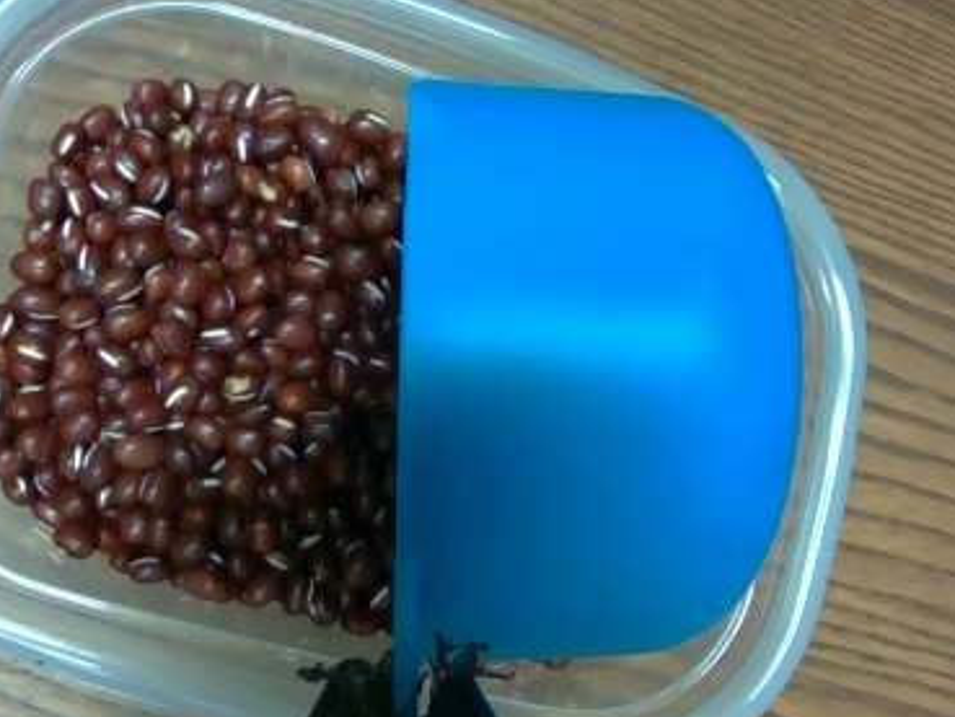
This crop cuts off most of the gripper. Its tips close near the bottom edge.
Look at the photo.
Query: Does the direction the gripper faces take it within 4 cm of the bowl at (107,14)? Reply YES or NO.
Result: NO.
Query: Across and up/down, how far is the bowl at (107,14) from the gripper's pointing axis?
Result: Left 4.9 cm, up 7.2 cm.
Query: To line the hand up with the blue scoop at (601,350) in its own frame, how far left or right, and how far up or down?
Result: Right 2.2 cm, up 3.3 cm.
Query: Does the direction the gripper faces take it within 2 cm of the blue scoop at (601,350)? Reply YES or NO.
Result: NO.
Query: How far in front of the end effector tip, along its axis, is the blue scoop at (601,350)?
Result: 2.7 cm.
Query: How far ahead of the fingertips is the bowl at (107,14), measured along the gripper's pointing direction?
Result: 6.9 cm.
